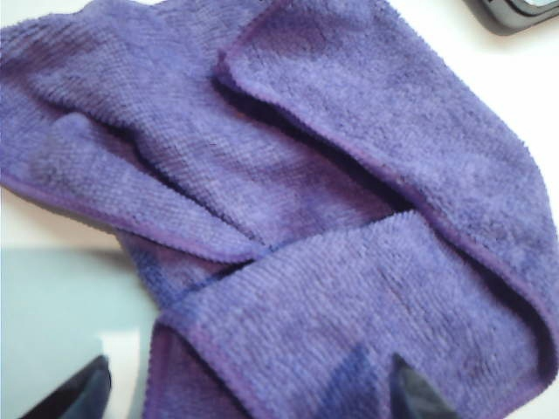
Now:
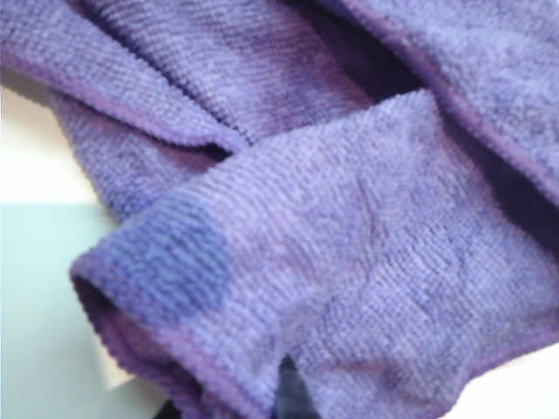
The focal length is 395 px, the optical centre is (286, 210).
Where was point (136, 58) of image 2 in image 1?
[186, 199]
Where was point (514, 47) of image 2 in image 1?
[479, 171]
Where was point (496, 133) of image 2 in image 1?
[471, 242]
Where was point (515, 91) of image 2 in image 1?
[482, 209]
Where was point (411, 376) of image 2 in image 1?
out of view
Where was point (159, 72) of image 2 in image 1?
[203, 207]
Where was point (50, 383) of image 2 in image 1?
out of view
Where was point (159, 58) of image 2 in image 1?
[200, 198]
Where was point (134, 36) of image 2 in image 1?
[180, 183]
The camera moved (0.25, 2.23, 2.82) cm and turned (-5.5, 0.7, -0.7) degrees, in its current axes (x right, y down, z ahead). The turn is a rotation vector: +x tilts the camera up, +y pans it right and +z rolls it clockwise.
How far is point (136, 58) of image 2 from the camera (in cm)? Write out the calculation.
Match in image 1: (186, 199)
Lens distortion: small
Without the rotation = (186, 199) rotated by (5.5, -0.7, 0.7) degrees = (180, 159)
Disparity in y = 159 − 58 = 101 px
Pixels from centre = 159 − 210 = -51 px
Depth = (focal length × move down − pixels from centre × move ahead) ÷ disparity = (395 × 2.23 − (-51) × 2.82) ÷ 101 = (880.85 − (-143.82)) ÷ 101 = 1024.67 ÷ 101 = 10.1 cm
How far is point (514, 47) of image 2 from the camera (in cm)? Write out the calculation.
Match in image 1: (479, 171)
Lens distortion: small
Without the rotation = (479, 171) rotated by (5.5, -0.7, 0.7) degrees = (476, 135)
Disparity in y = 135 − 47 = 88 px
Pixels from centre = 135 − 210 = -75 px
Depth = (focal length × move down − pixels from centre × move ahead) ÷ disparity = (395 × 2.23 − (-75) × 2.82) ÷ 88 = (880.85 − (-211.5)) ÷ 88 = 1092.35 ÷ 88 = 12.4 cm
